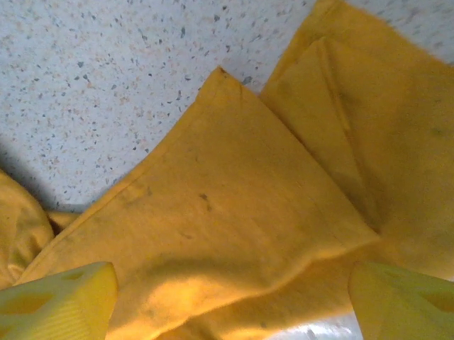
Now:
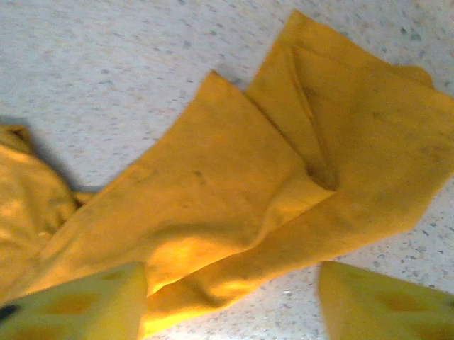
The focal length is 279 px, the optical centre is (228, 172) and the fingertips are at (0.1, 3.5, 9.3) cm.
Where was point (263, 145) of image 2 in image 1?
[285, 164]
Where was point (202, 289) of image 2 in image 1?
[212, 334]
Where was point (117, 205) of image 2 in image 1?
[104, 232]
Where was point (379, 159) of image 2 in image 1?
[439, 188]
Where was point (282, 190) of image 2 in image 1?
[311, 222]
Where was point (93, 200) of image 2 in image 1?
[74, 225]
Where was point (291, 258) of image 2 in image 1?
[321, 305]
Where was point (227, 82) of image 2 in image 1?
[236, 82]
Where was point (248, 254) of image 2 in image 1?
[267, 297]
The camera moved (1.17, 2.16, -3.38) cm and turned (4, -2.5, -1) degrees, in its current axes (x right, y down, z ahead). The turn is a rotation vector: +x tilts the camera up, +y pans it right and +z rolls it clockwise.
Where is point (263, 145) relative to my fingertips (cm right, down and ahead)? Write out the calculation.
Match in image 1: (285, 164)
Lens distortion: small
With the camera's turn undone = (285, 164) rotated by (-4, 2.5, 1) degrees = (298, 185)
Parallax in y = 185 − 145 = 40 px
Pixels from centre = 185 − 172 = 13 px
Depth = (focal length × move down − pixels from centre × move ahead) ÷ parallax = (279 × 2.16 − 13 × (-3.38)) ÷ 40 = (602.64 − (-43.94)) ÷ 40 = 646.58 ÷ 40 = 16.2 cm
Right of the camera = (x − centre x) × depth ÷ focal length = (263 − 228) × 16.2 ÷ 279 = 2.0 cm
Down from the camera = (y − centre y) × depth ÷ focal length = (145 − 172) × 16.2 ÷ 279 = -1.6 cm
From the fingertips = (right, down, depth) − fingertips = (2.0, -1.6, 16.2) − (0.1, 3.5, 9.3) = (1.9, -5.1, 6.9) cm
If I closed now, would that point be between the fingertips? no
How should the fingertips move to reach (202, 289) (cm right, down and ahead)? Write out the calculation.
Match in image 1: (212, 334)
Lens distortion: small
With the camera's turn undone = (212, 334) rotated by (-4, 2.5, 1) degrees = (221, 361)
Parallax in y = 361 − 289 = 72 px
Pixels from centre = 361 − 172 = 189 px
Depth = (focal length × move down − pixels from centre × move ahead) ÷ parallax = (279 × 2.16 − 189 × (-3.38)) ÷ 72 = (602.64 − (-638.82)) ÷ 72 = 1241.46 ÷ 72 = 17.2 cm
Right of the camera = (x − centre x) × depth ÷ focal length = (202 − 228) × 17.2 ÷ 279 = -1.6 cm
Down from the camera = (y − centre y) × depth ÷ focal length = (289 − 172) × 17.2 ÷ 279 = 7.2 cm
From the fingertips = (right, down, depth) − fingertips = (-1.6, 7.2, 17.2) − (0.1, 3.5, 9.3) = (-1.7, 3.7, 7.9) cm
If I closed now, would that point be between the fingertips? no
